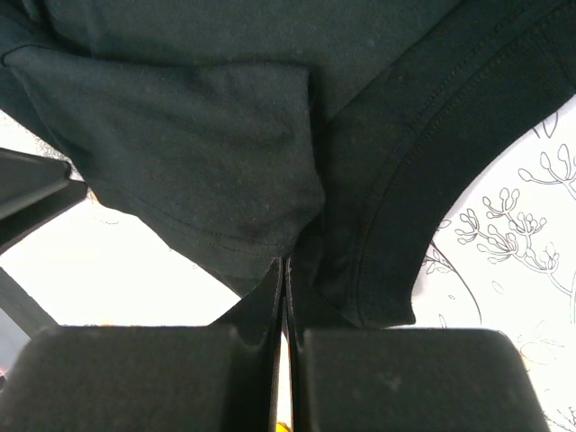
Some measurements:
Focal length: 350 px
What's the range from the camera to the point at (35, 106)?
Answer:
Around 8.3 in.
From the point at (35, 106), how far is the point at (319, 40)?
Answer:
Around 7.2 in.
Can you tell me which is farther away, the point at (72, 33) or the point at (319, 40)?
Answer:
The point at (72, 33).
Given the point at (290, 247) and the point at (232, 92), return the one closer to the camera.
Answer:
The point at (232, 92).
What is the range offset of the point at (220, 213) behind the point at (276, 161)?
Answer:
Around 1.0 in.
